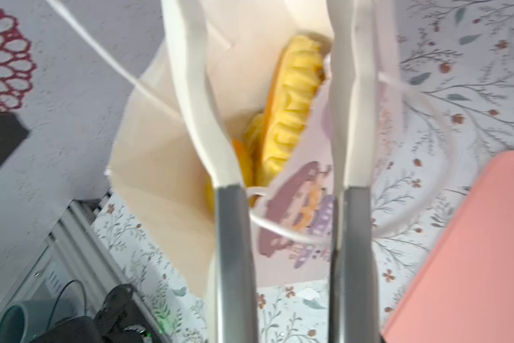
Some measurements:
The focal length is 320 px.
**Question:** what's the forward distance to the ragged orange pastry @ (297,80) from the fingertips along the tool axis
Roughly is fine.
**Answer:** Around 22 centimeters to go.

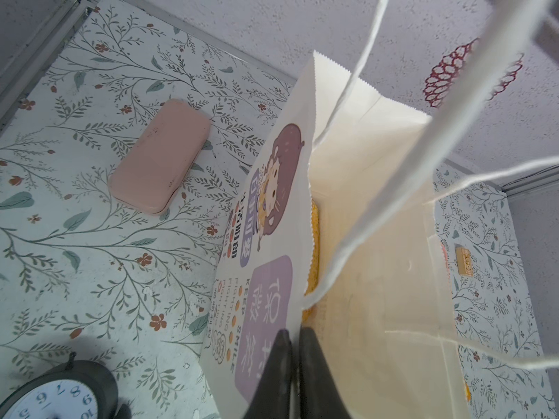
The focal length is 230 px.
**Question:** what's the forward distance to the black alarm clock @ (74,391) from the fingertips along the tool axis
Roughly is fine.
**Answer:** Around 7 centimeters to go.

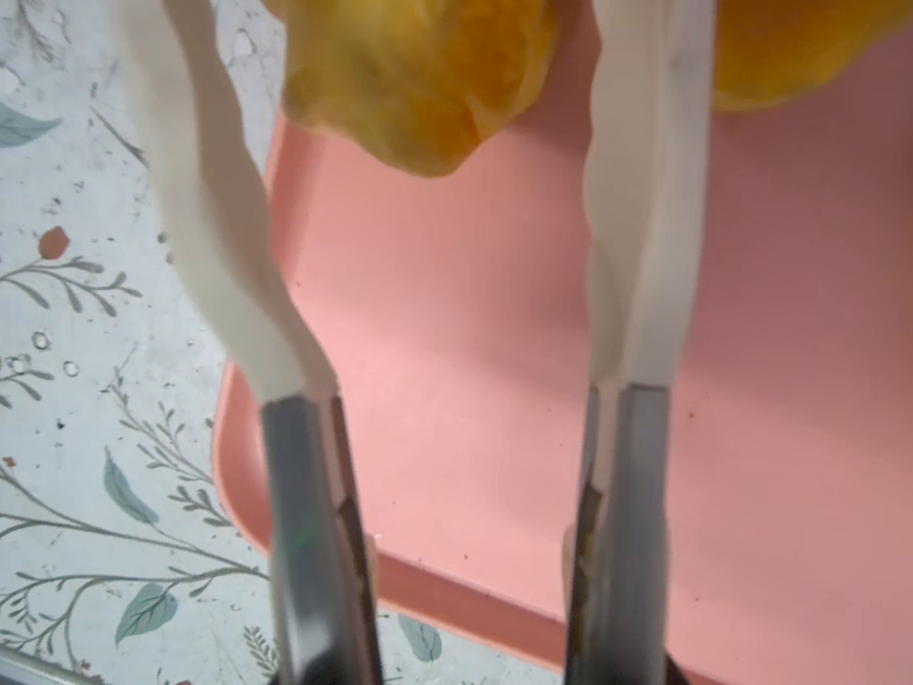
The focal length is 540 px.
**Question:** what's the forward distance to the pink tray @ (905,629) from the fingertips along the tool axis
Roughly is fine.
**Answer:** Around 5 centimeters to go.

